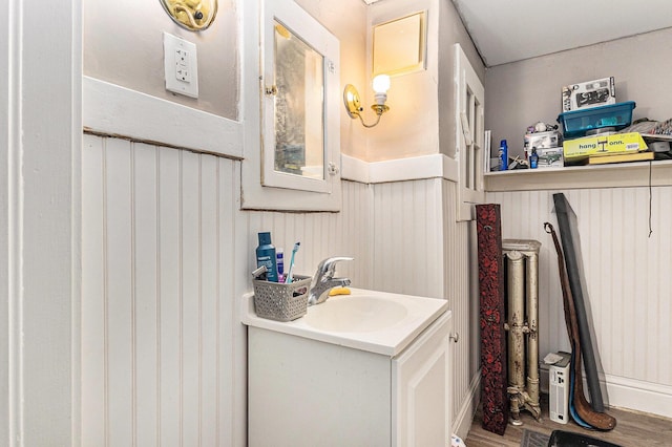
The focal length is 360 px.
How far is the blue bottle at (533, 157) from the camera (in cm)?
225.0
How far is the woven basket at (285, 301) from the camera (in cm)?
101.5
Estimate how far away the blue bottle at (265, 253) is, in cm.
105.8
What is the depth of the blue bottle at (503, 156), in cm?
233.8
